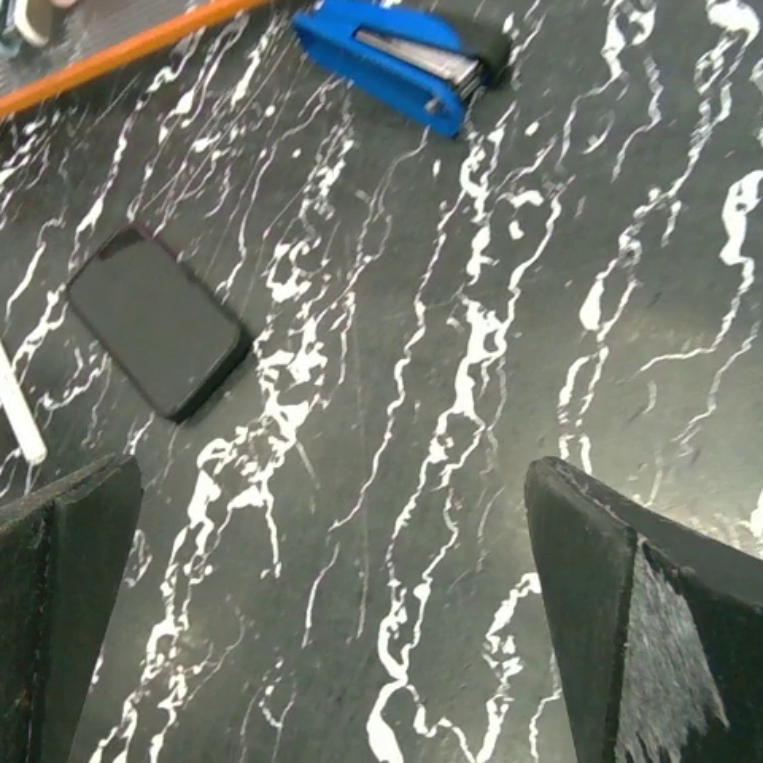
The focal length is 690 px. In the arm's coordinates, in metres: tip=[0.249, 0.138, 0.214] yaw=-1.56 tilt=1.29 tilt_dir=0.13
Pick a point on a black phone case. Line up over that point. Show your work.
Black phone case: pixel (174, 340)
Going straight down, the gripper lands at: (510, 578)
Error right in the image: about -0.191 m
Error up in the image: about 0.150 m
Image right, in the arm's axes = (cos(yaw), sin(yaw)) = (cos(-1.56), sin(-1.56)) = (0.011, -1.000)
Image up, in the arm's axes = (-sin(yaw), cos(yaw)) = (1.000, 0.011)
Move = error right * image right + error up * image up = -0.191 * (0.011, -1.000) + 0.150 * (1.000, 0.011) = (0.148, 0.193) m
Target = tip + move = (0.249, 0.138) + (0.148, 0.193) = (0.397, 0.331) m
Length of the move = sqrt(0.148^2 + 0.193^2) = 0.243 m
Already lined up (within 0.02 m)? 0.243 >= 0.02, so no
